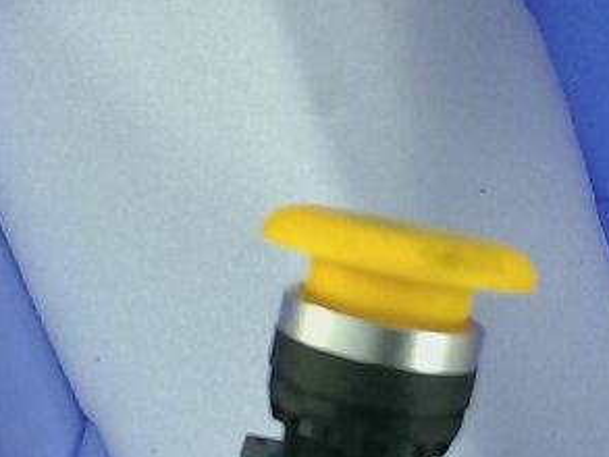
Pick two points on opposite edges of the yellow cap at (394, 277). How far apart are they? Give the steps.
Physical size ≈ 1.4 cm
Edge pixels: (385, 325), (406, 223)
Size in the image = √((406 - 385)² + (325 - 223)²) = 104 px
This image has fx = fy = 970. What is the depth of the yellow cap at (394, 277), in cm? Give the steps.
Depth = focal length · physical size / size in the image = 970 · 1.4 / 104 = 13.1 cm
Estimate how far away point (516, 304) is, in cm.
30.3
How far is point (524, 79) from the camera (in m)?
0.297
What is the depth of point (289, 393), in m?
0.139
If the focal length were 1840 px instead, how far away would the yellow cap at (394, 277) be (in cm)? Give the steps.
Depth = focal length · physical size / size in the image = 1840 · 1.4 / 104 = 24.8 cm
